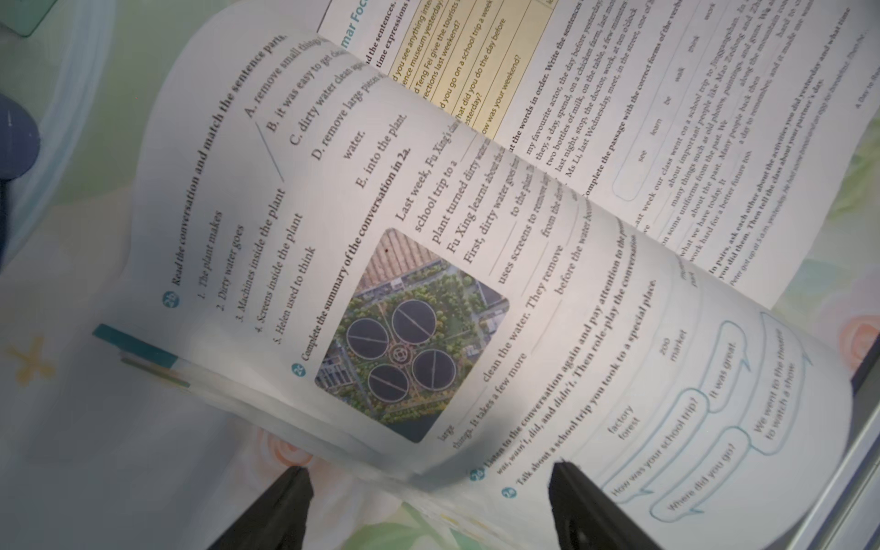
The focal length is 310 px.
> With depth held fixed, what translation aligns the gripper with the textbook page seen at x=695, y=111?
Options: right by 118 mm; down by 90 mm | right by 118 mm; up by 90 mm | left by 118 mm; up by 90 mm | left by 118 mm; down by 90 mm
right by 118 mm; up by 90 mm
> Distance the end effector must still advance to draw level with the textbook page seen at x=695, y=111?
Options: 333 mm | 219 mm | 95 mm | 144 mm
95 mm
> sideways + vertical offset from gripper axis to the book seen at x=426, y=293
Options: left by 3 mm; down by 37 mm | left by 3 mm; up by 37 mm
left by 3 mm; up by 37 mm
> tcp to the book seen at x=426, y=293 along the approach axis, how far
Options: 7 mm | 68 mm | 31 mm | 14 mm
31 mm
